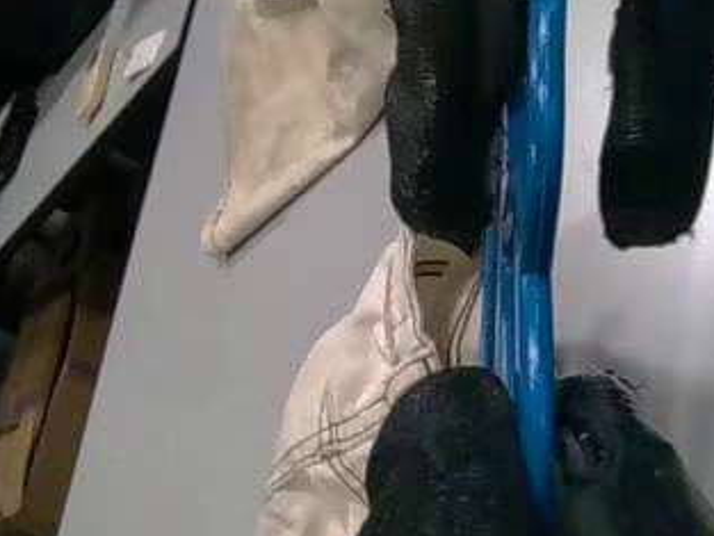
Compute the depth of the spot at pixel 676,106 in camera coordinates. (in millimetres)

123 millimetres

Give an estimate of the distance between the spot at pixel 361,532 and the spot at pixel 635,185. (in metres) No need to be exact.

0.07 metres

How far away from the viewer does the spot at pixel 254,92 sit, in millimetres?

679 millimetres

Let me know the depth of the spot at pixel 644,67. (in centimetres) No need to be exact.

12 centimetres

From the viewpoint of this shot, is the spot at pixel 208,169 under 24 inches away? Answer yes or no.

no

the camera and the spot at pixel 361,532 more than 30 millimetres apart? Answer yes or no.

yes

